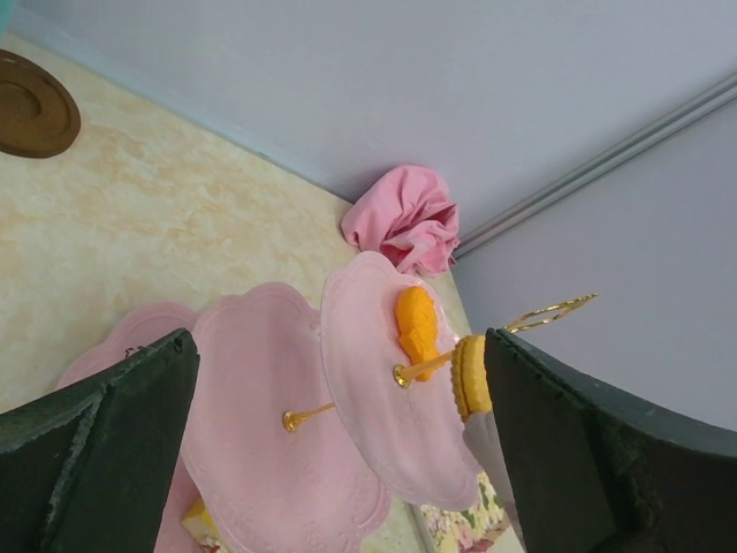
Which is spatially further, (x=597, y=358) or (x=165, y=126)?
(x=597, y=358)

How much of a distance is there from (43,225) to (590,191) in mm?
854

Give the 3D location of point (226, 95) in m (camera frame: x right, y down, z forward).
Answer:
(-0.180, -0.229, 0.616)

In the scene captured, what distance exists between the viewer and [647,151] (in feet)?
2.847

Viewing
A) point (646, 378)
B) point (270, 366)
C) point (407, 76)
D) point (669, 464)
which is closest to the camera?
point (669, 464)

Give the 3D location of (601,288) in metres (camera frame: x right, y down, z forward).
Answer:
(0.393, 0.020, 0.862)

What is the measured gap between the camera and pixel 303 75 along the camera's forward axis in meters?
0.620

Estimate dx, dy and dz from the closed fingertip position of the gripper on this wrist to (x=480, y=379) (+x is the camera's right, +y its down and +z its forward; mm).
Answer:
(56, 24, 65)

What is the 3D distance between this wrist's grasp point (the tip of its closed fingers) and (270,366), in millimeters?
227

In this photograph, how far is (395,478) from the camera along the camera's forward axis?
0.823 ft

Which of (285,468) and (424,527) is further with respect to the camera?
(424,527)

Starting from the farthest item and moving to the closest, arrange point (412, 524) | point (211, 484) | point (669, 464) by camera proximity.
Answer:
point (412, 524) > point (211, 484) > point (669, 464)

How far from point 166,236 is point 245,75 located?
9.58 inches

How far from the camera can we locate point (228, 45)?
0.561 m

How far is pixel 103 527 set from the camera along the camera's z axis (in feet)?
0.288

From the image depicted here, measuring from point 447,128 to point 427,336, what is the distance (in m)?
0.524

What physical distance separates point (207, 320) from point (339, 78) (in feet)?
1.425

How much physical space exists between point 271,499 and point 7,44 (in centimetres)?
47.5

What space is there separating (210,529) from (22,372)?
172mm

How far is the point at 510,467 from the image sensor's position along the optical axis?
12.9 centimetres

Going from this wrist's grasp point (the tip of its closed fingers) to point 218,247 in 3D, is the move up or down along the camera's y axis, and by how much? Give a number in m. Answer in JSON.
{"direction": "up", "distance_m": 0.051}

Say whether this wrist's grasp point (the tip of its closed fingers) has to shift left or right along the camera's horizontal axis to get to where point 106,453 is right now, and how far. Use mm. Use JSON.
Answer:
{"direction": "left", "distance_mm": 40}

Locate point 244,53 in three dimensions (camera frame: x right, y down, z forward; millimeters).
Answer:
(-146, -261, 573)

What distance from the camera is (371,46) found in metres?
0.610

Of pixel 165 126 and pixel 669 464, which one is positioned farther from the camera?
pixel 165 126

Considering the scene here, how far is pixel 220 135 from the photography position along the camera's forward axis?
0.637 meters

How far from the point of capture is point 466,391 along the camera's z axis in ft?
0.703
